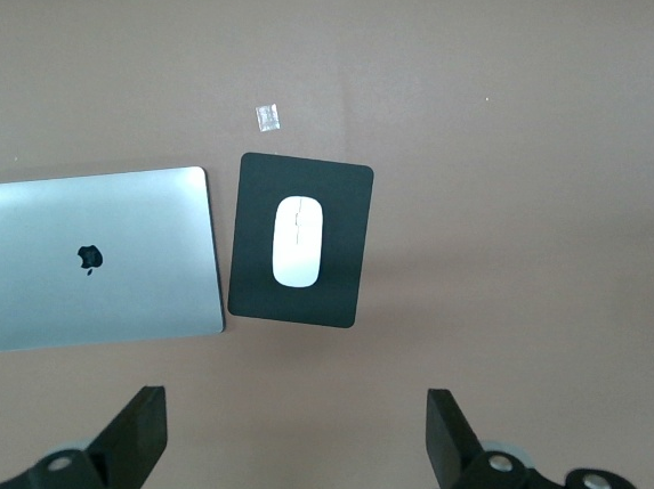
> Not the length, the width: how wide is the black mat?
[A] 0.686 metres
[B] 0.162 metres
[C] 0.333 metres
B
> open gripper how much for the white mouse?
[A] 0.103 metres
[B] 0.034 metres
[C] 0.059 metres
C
> What depth would a depth sensor at the camera report for the closed silver laptop?
[A] 0.545 metres
[B] 0.340 metres
A
> Measure longest side of the white mouse.
[A] 0.113 metres
[B] 0.062 metres
A
